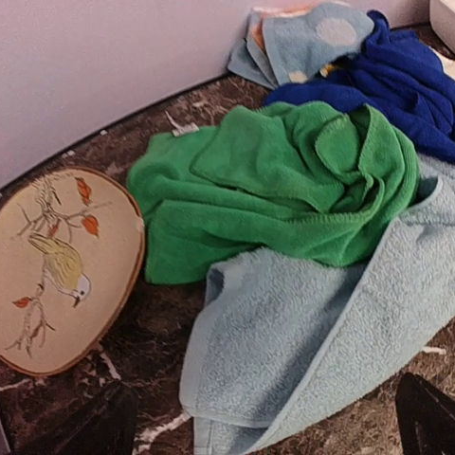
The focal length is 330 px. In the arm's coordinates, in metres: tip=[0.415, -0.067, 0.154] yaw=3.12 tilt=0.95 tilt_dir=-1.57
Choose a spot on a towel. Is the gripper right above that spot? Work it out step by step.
Towel: at (296, 336)
Where the gripper would land: (271, 400)
Error right in the image ≈ 0.018 m
Error up in the image ≈ 0.046 m
Image right, in the arm's axes = (cos(yaw), sin(yaw)) = (cos(3.12), sin(3.12)) = (-1.000, 0.022)
Image up, in the arm's axes = (-sin(yaw), cos(yaw)) = (-0.022, -1.000)
Move = error right * image right + error up * image up = 0.018 * (-1.000, 0.022) + 0.046 * (-0.022, -1.000) = (-0.019, -0.046) m
Target = tip + move = (0.415, -0.067) + (-0.019, -0.046) = (0.396, -0.113) m
Length of the move = sqrt((-0.019)^2 + (-0.046)^2) = 0.050 m
Lined up (within 0.02 m)? 0.050 >= 0.02, so no
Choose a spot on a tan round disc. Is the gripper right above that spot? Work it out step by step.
Tan round disc: at (57, 264)
Where the gripper would land: (271, 400)
Error right in the image ≈ -0.189 m
Error up in the image ≈ 0.101 m
Image right, in the arm's axes = (cos(yaw), sin(yaw)) = (cos(3.12), sin(3.12)) = (-1.000, 0.022)
Image up, in the arm's axes = (-sin(yaw), cos(yaw)) = (-0.022, -1.000)
Move = error right * image right + error up * image up = -0.189 * (-1.000, 0.022) + 0.101 * (-0.022, -1.000) = (0.187, -0.105) m
Target = tip + move = (0.415, -0.067) + (0.187, -0.105) = (0.602, -0.172) m
Length of the move = sqrt(0.187^2 + (-0.105)^2) = 0.214 m
Lined up (within 0.02 m)? 0.214 >= 0.02, so no
